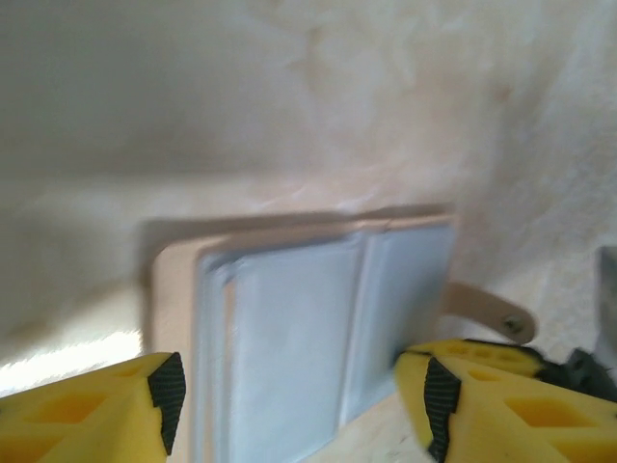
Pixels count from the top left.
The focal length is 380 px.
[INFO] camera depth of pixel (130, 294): 0.11 meters.
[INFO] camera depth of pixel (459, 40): 0.17 meters.
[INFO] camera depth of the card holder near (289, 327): 0.15 meters.
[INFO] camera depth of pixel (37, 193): 0.09 meters.
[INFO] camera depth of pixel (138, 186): 0.11 meters.
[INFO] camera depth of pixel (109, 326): 0.11 meters.
